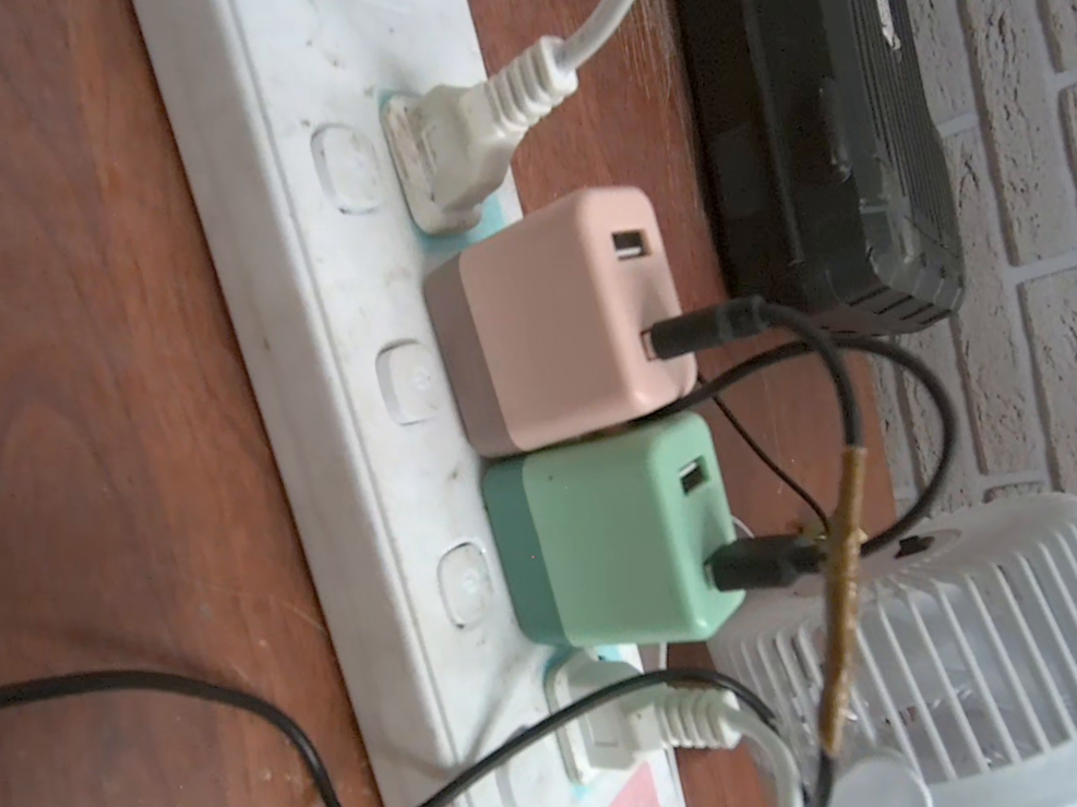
Question: Suppose the image is mirrored so that its left and right trade places. Is the white power strip then on the right or left side?
Answer: right

Question: To move the view from the white power strip over to the green adapter at (609, 540), should the frame pan left or right?
Answer: right

Question: Suppose the photo is turned upside down. Does the green adapter at (609, 540) end up nearer the top than the pink adapter at (553, 323)?
Answer: yes

